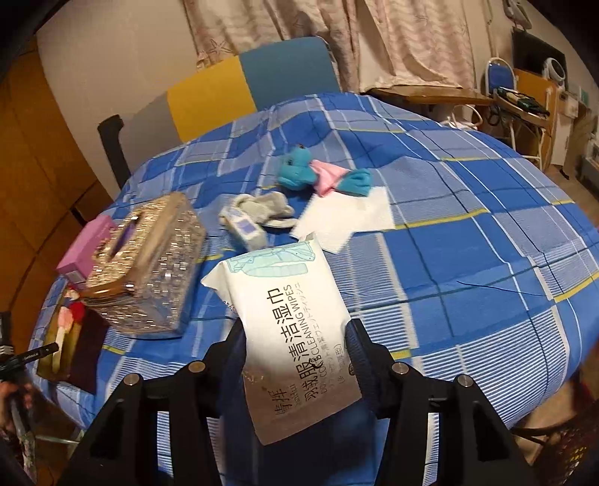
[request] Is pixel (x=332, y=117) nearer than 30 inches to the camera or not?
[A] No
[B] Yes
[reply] [B] Yes
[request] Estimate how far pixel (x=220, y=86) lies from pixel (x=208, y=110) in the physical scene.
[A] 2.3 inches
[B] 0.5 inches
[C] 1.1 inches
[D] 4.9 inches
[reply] [D] 4.9 inches
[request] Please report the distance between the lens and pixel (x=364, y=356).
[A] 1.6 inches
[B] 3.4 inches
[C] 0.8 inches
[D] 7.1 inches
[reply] [B] 3.4 inches
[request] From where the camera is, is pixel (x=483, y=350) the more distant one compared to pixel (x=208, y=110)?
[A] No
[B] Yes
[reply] [A] No
